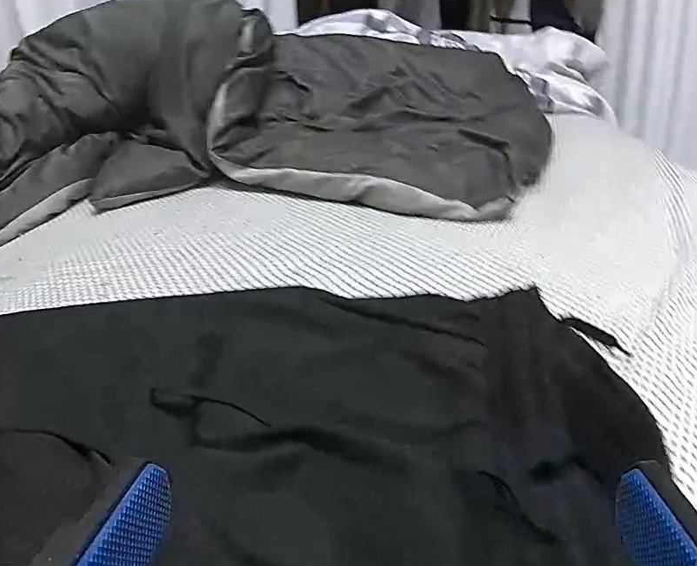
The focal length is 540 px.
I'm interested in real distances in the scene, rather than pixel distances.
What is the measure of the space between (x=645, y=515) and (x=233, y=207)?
713mm

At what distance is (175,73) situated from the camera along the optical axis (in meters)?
0.841

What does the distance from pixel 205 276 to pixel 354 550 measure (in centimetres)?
38.9

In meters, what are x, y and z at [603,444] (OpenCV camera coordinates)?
(0.143, 0.090, 0.268)

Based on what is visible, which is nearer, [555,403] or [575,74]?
[555,403]

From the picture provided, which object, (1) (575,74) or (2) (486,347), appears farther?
(1) (575,74)

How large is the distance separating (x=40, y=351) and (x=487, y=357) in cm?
38.2

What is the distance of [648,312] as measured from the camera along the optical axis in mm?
432

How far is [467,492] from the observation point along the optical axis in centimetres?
24.5

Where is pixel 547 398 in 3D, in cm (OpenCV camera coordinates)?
(12.3, 7.1, 31.1)

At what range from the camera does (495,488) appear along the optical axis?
0.836ft

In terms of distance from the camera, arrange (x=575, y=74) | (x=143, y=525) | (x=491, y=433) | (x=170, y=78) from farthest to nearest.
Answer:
(x=575, y=74), (x=170, y=78), (x=491, y=433), (x=143, y=525)

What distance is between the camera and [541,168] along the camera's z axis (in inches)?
32.60

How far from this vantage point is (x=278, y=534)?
0.752ft

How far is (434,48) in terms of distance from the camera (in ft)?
3.665

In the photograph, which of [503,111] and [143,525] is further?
[503,111]

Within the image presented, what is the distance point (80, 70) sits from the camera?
2.855ft

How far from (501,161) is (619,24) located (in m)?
1.559

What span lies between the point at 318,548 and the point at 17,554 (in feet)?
0.519

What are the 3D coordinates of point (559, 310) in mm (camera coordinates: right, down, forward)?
(185, 23, 449)

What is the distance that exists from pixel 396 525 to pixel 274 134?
27.89 inches

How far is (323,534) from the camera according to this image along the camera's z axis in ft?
0.756

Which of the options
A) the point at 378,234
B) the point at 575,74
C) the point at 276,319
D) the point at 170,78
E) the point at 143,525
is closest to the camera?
the point at 143,525
